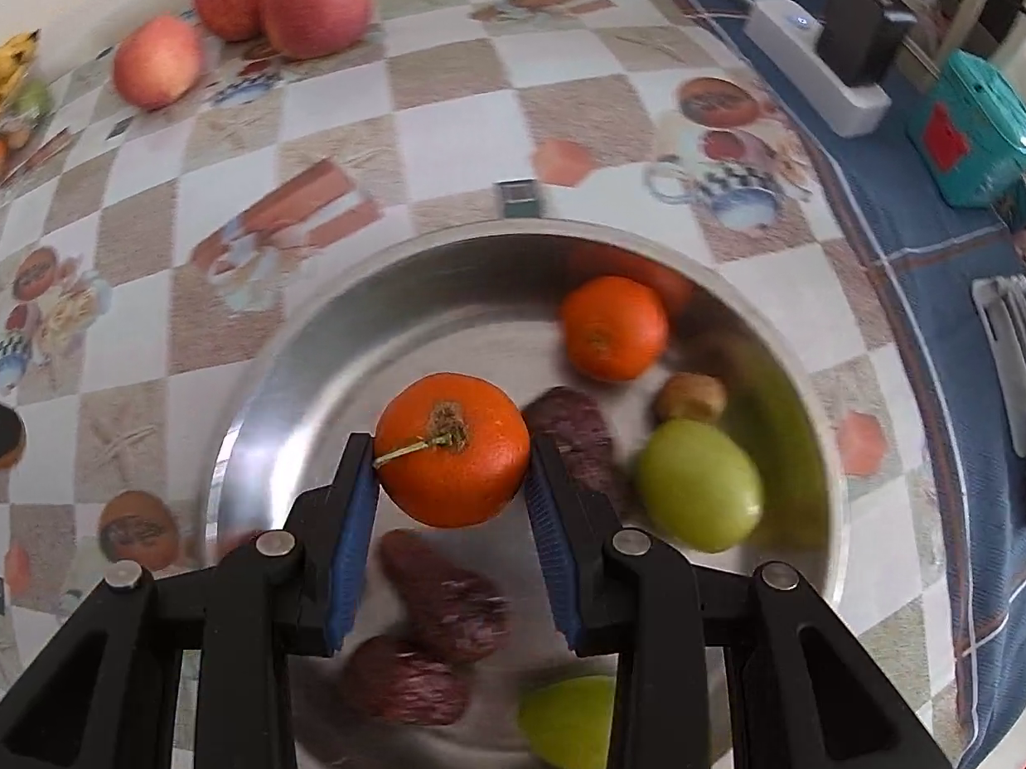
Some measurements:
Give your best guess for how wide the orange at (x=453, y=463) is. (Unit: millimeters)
35 mm

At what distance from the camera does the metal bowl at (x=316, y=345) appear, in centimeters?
19.7 cm

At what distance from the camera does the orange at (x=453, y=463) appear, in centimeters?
10.3 cm

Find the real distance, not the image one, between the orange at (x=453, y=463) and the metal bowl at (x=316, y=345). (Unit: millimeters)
109 mm

